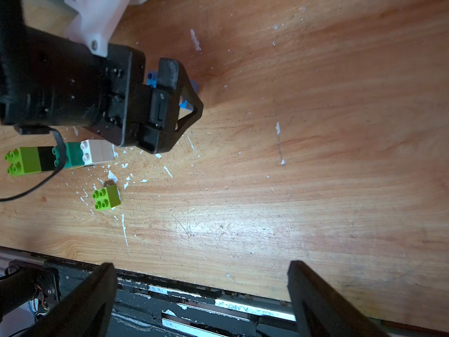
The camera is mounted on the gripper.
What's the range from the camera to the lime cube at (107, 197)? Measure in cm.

About 29.1 centimetres.

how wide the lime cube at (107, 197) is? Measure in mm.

About 38 millimetres.

